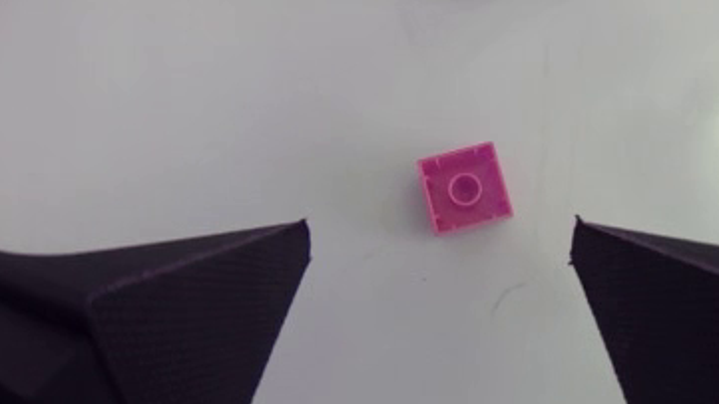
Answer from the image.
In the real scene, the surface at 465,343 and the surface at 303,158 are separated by 11.3 centimeters, point to point.
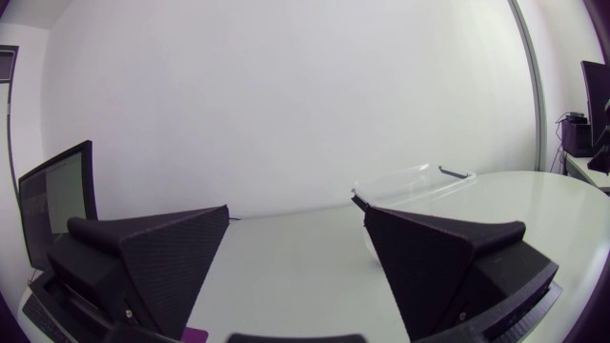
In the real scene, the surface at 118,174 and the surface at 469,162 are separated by 178.0 centimeters, point to point.
